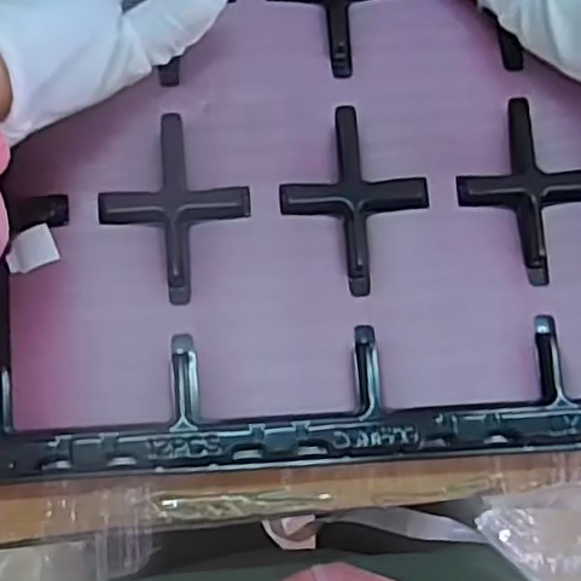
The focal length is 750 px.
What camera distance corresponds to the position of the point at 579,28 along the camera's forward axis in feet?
1.126

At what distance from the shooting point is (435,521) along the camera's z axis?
55.3 centimetres

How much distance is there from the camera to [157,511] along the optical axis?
35.0cm

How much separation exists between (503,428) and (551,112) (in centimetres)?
15.4

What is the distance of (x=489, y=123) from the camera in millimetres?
373

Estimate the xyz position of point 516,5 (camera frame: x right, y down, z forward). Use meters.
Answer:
(0.098, -0.122, 0.358)

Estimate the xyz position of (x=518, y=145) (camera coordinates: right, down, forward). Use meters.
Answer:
(0.105, -0.065, 0.372)

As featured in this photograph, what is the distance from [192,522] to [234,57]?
0.222 metres

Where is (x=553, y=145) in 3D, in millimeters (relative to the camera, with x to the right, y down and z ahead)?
(122, -65, 373)

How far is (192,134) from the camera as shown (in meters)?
0.358

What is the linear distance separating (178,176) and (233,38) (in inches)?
2.91

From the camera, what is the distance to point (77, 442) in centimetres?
31.0

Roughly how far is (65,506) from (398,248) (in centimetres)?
19.9

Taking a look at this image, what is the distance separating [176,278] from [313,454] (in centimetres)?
9.9

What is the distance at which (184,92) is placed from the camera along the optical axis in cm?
36.3

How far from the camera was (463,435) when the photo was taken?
0.323 metres

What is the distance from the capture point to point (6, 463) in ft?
0.998

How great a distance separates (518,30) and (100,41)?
184 mm
